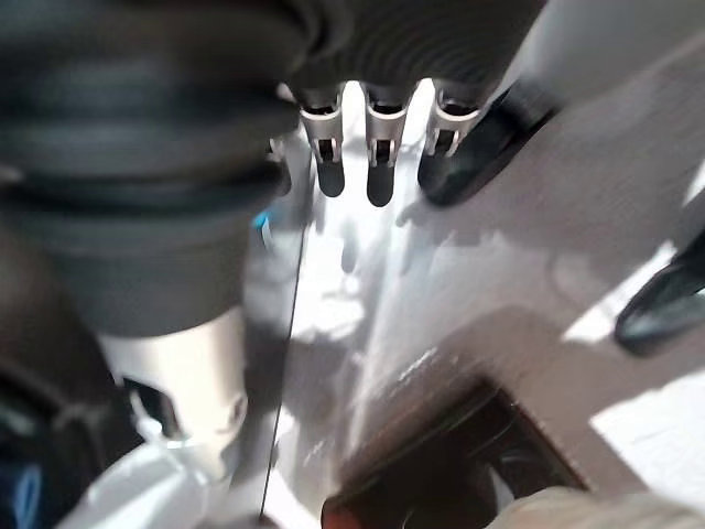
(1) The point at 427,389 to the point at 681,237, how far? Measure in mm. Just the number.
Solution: 379
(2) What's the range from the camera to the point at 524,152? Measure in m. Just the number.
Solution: 0.448
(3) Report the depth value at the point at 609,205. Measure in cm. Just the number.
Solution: 43.8
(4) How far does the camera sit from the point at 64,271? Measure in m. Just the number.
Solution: 0.068
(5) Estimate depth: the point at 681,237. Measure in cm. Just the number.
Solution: 42.5
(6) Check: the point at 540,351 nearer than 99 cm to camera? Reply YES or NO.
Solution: YES.
